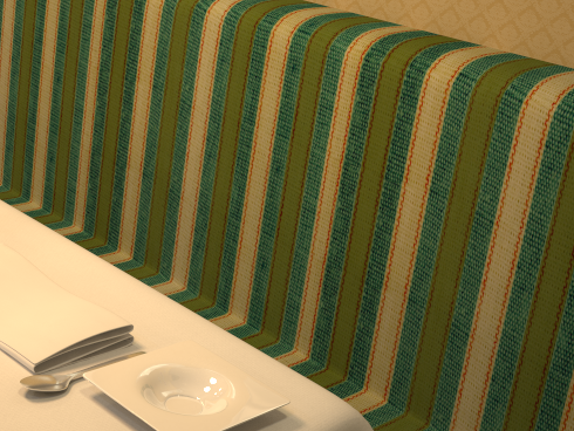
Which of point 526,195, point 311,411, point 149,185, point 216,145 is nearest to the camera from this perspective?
point 311,411

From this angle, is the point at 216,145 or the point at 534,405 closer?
the point at 534,405

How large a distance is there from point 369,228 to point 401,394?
315 mm

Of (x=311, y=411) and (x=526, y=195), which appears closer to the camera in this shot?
(x=311, y=411)

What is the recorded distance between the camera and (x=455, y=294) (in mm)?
1889

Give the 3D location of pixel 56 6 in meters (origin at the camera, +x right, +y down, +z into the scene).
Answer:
(-0.58, -0.52, 2.54)

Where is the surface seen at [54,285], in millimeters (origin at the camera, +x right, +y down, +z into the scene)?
(-292, 88, 1292)

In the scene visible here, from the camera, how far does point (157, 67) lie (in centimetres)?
232

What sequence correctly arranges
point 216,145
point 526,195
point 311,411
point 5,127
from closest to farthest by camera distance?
point 311,411, point 526,195, point 216,145, point 5,127

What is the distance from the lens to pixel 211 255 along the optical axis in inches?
90.4

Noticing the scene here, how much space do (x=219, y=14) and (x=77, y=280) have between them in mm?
973

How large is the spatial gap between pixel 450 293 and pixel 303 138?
1.38 feet

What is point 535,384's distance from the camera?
181cm

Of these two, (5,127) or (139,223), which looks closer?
(139,223)

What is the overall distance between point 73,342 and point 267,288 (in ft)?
3.50

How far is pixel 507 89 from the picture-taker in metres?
1.77

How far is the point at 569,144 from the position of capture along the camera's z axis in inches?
67.0

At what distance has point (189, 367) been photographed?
1.15 meters

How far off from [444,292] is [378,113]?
35 cm

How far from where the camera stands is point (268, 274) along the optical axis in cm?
219

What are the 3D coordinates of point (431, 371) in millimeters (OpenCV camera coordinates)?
(261, 283, 1950)

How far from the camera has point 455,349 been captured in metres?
1.91

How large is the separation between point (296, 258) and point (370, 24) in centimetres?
49
